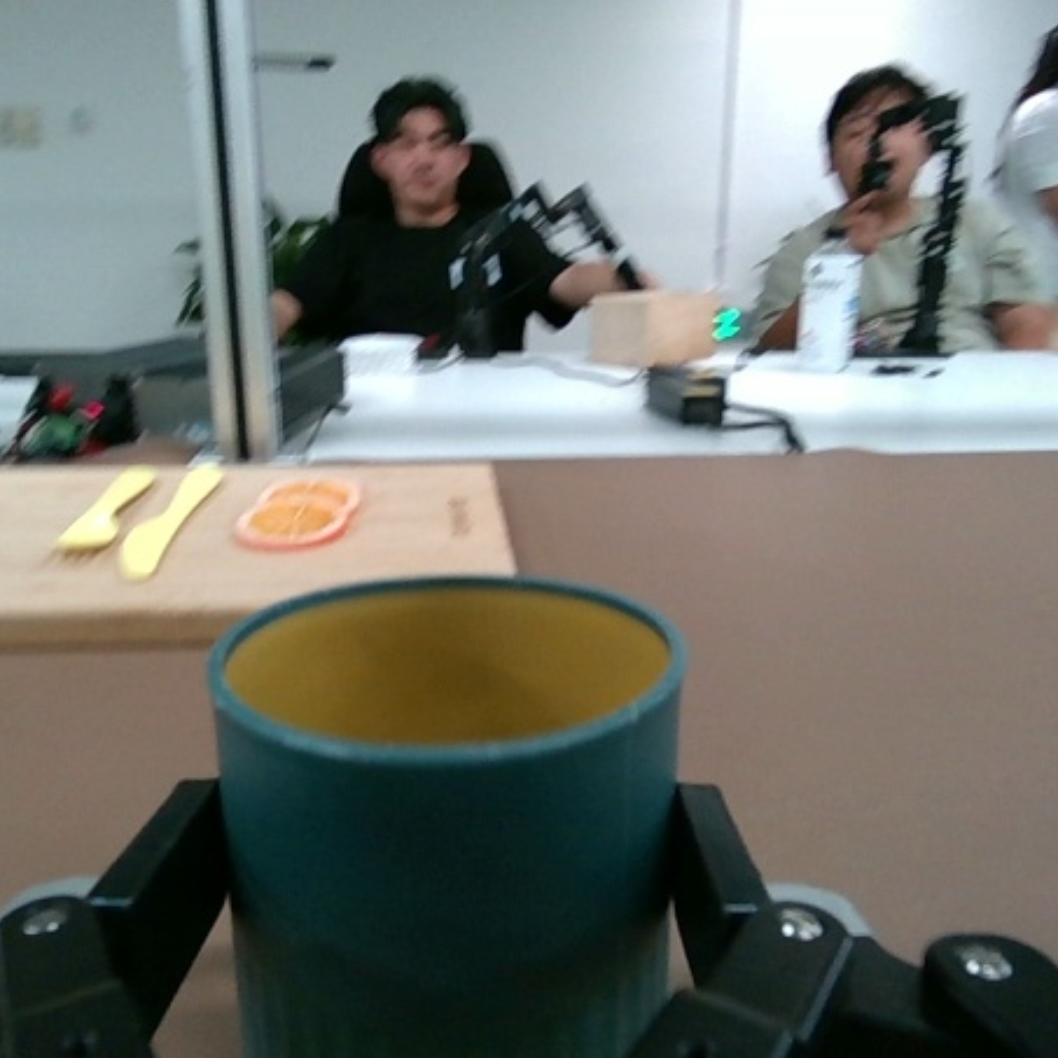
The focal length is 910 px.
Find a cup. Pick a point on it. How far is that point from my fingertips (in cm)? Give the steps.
Where the fingertips would meet: at (447, 849), depth ≈ 16.4 cm
Cup: at (447, 753), depth ≈ 11.2 cm
Ahead = object depth - fingertip depth = 11.2 - 16.4 = -5.2 cm
Right of the fingertips ≈ 0.3 cm
Down from the fingertips ≈ -3.2 cm
Total distance = √(ahead² + right² + down²) = √((-5.2)² + 0.3² + (-3.2)²) = 6.1 cm
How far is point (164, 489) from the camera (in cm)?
53.3
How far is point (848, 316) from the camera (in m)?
1.160
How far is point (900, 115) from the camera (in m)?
1.575
